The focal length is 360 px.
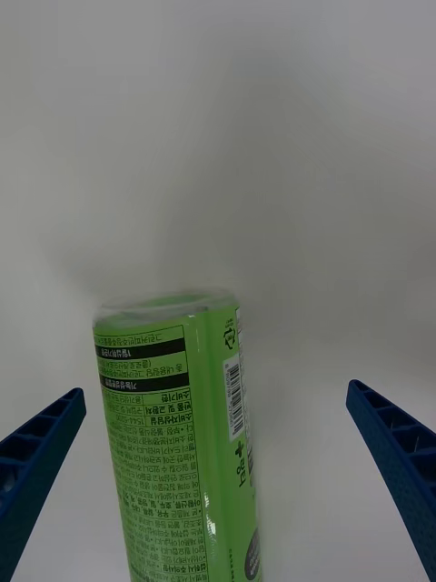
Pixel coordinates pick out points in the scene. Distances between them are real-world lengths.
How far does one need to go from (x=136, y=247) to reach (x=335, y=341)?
113 mm

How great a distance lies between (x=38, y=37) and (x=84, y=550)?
32.4 centimetres

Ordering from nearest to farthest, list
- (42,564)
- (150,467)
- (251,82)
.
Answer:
1. (150,467)
2. (251,82)
3. (42,564)

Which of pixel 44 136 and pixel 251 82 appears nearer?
pixel 251 82

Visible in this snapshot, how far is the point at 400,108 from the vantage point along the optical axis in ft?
0.472

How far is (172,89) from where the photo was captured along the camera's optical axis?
175 millimetres

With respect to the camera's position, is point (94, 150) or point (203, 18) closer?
point (203, 18)

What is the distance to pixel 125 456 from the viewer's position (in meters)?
0.139

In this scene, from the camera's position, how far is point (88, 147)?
0.195 m

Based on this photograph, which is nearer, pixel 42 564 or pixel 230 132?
pixel 230 132

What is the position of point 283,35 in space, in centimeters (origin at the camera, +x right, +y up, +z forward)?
(3.0, 11.3, 15.4)

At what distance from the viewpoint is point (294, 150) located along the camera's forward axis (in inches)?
6.30

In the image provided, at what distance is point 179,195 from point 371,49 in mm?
103

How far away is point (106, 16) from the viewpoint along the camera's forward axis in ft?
0.592

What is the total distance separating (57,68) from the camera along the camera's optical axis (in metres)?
0.195

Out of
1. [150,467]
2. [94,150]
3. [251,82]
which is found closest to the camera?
[150,467]

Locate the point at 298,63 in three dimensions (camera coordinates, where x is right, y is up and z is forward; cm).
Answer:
(3.7, 10.0, 15.4)

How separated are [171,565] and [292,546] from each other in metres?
0.084

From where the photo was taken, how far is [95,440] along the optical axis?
0.225 meters

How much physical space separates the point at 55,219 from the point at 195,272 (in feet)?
0.307

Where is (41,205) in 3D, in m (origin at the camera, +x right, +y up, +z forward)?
(-0.103, 0.052, 0.212)

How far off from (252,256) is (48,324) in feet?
0.451

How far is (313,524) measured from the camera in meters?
0.185
